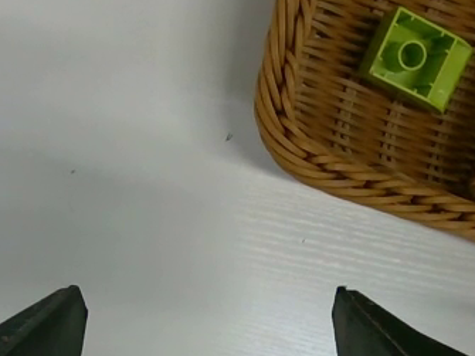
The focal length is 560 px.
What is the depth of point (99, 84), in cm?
27.3
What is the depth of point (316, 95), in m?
0.27
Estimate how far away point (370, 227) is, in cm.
29.8
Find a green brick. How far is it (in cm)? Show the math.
Position in the image: (414, 57)
Edges: (373, 38), (459, 79)
Size in the image = √((459 - 373)² + (79 - 38)²) = 95 px
Physical size ≈ 4.6 cm
Distance from the camera = focal length · physical size / size in the image = 560 · 4.6 / 95 = 27.1 cm
